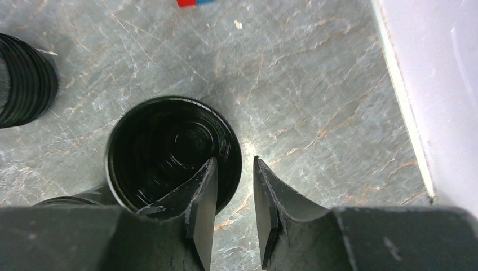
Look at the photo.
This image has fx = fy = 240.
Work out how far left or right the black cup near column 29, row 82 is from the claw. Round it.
left by 19cm

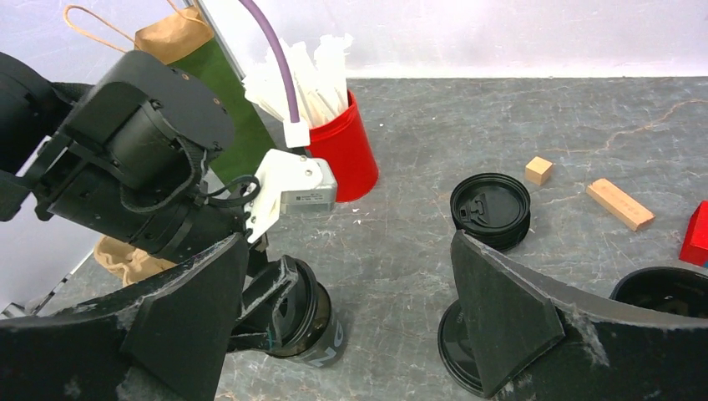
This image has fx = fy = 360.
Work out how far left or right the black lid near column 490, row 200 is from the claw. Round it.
right by 17cm

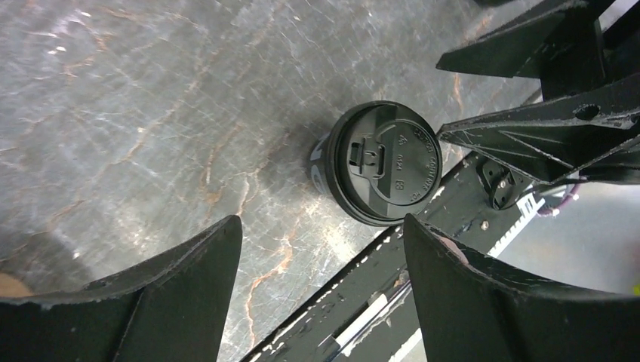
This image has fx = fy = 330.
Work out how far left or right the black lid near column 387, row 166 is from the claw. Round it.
right by 5cm

